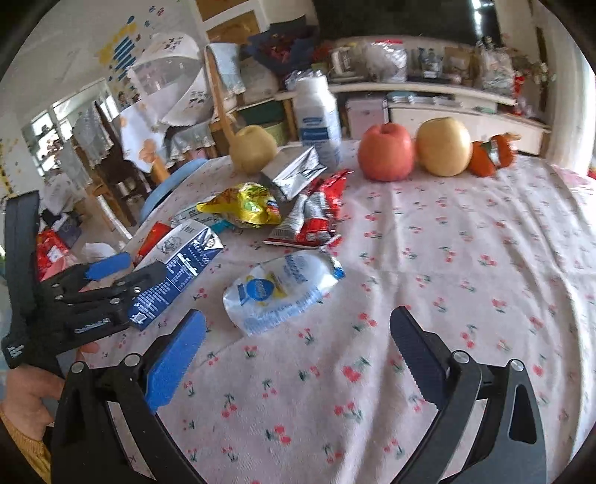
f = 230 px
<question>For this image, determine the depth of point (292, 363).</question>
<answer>14.3 cm.</answer>
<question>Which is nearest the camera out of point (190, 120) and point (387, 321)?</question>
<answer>Point (387, 321).</answer>
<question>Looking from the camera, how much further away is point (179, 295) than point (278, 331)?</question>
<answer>4.7 cm.</answer>
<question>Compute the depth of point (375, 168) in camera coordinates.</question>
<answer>24.8 cm.</answer>
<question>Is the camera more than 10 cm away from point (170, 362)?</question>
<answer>No.</answer>
